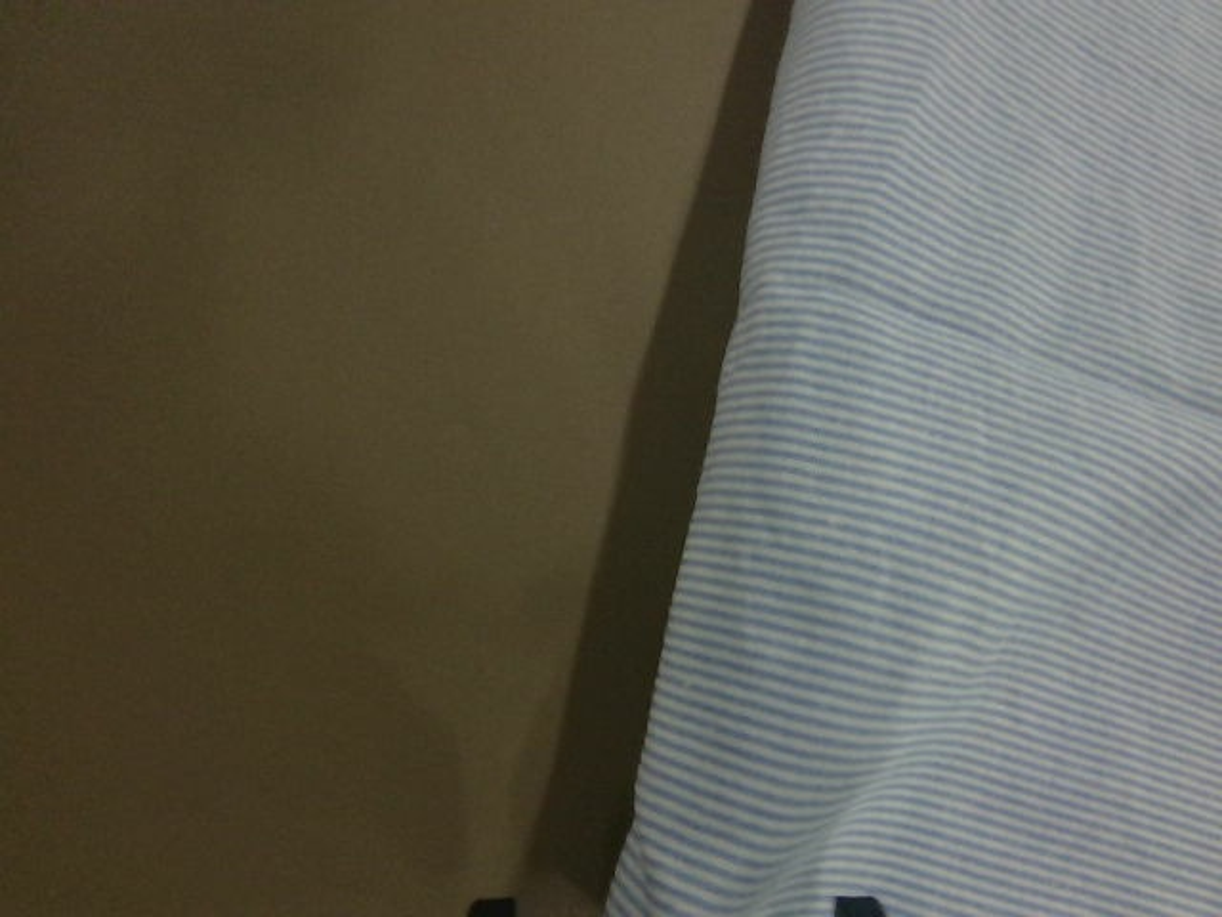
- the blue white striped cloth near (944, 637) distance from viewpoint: 16 cm
